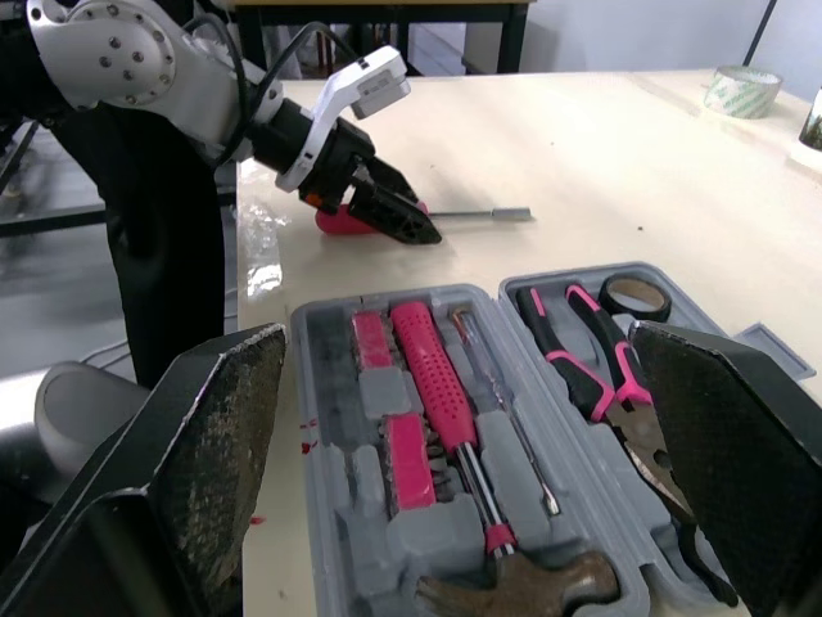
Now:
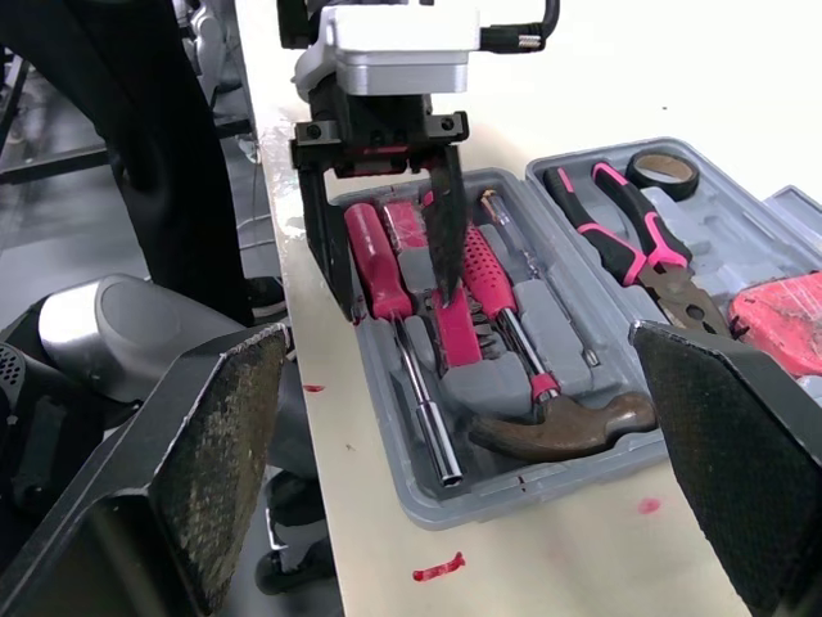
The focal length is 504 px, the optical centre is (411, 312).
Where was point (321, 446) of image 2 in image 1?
[250, 595]
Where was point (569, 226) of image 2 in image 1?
[538, 354]
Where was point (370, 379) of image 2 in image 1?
[312, 519]
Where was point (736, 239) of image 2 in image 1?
hidden
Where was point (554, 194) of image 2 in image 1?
[525, 317]
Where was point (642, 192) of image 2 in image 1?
[614, 319]
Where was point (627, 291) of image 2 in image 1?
[593, 429]
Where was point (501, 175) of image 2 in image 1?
[473, 292]
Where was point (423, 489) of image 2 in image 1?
out of view
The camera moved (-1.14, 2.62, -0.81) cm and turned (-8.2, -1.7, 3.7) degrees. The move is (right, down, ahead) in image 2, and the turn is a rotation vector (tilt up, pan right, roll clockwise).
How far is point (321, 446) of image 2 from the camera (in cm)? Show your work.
Same point in image 1: (250, 595)
Lens distortion: small
With the camera's turn undone = (250, 595) rotated by (8.2, 1.7, -3.7) degrees = (291, 513)
Shift in y = 513 - 446 = 67 px
Pixels from centre = 513 - 312 = 201 px
Depth = (focal length × move down - pixels from centre × move ahead) / shift = (504 × 2.62 - 201 × (-0.81)) / 67 = (1320.48 - (-162.81)) / 67 = 1483.29 / 67 = 22.1 cm
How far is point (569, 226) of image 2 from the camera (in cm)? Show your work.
Same point in image 1: (538, 354)
Lens distortion: small
With the camera's turn undone = (538, 354) rotated by (8.2, 1.7, -3.7) degrees = (554, 273)
Shift in y = 273 - 226 = 47 px
Pixels from centre = 273 - 312 = -39 px
Depth = (focal length × move down - pixels from centre × move ahead) / shift = (504 × 2.62 - (-39) × (-0.81)) / 47 = (1320.48 - 31.59) / 47 = 1288.89 / 47 = 27.4 cm
